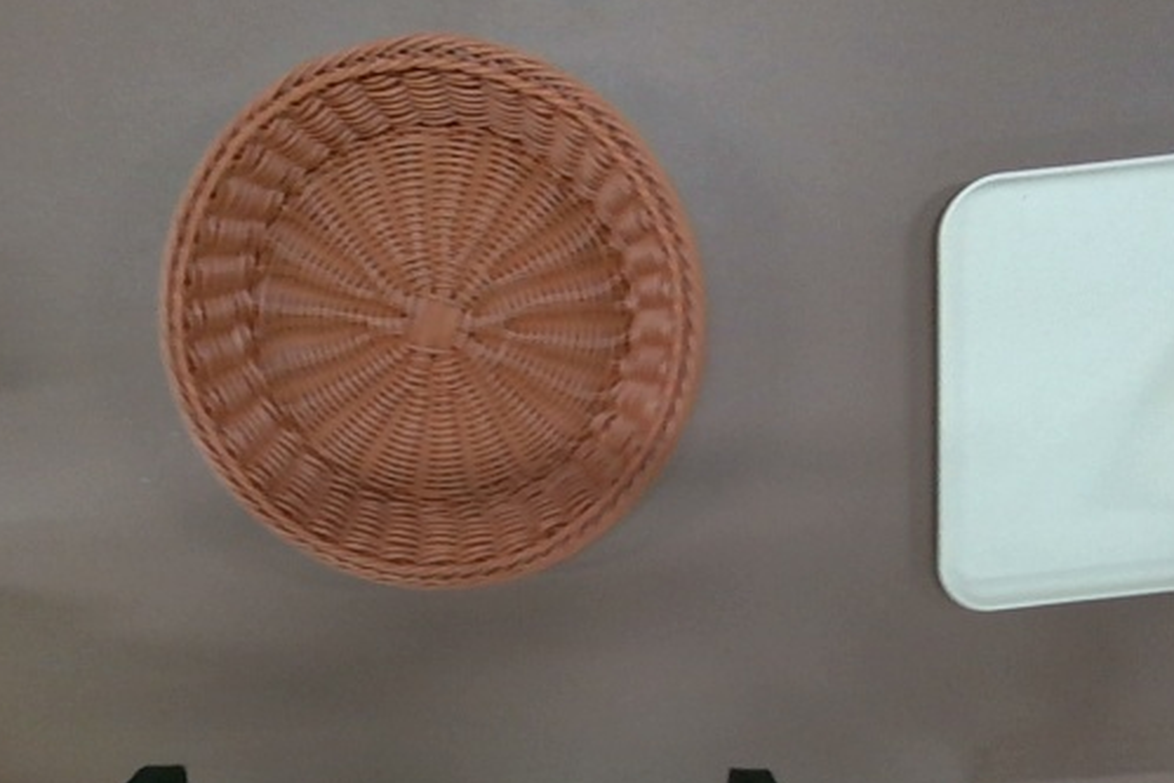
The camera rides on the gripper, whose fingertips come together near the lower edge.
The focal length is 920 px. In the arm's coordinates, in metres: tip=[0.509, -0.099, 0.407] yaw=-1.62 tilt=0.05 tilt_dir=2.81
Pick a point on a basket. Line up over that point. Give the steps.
Basket: at (436, 299)
Going straight down, the gripper lands at: (518, 435)
Gap right in the image: about -0.047 m
Gap up in the image: about 0.081 m
Image right, in the arm's axes = (cos(yaw), sin(yaw)) = (cos(-1.62), sin(-1.62)) = (-0.049, -0.999)
Image up, in the arm's axes = (-sin(yaw), cos(yaw)) = (0.999, -0.049)
Move = gap right * image right + gap up * image up = -0.047 * (-0.049, -0.999) + 0.081 * (0.999, -0.049) = (0.083, 0.043) m
New position = tip + move = (0.509, -0.099) + (0.083, 0.043) = (0.592, -0.056) m
Distance to move = sqrt(0.083^2 + 0.043^2) = 0.093 m
Lined up before moving (within 0.02 m)? 0.093 >= 0.02, so no
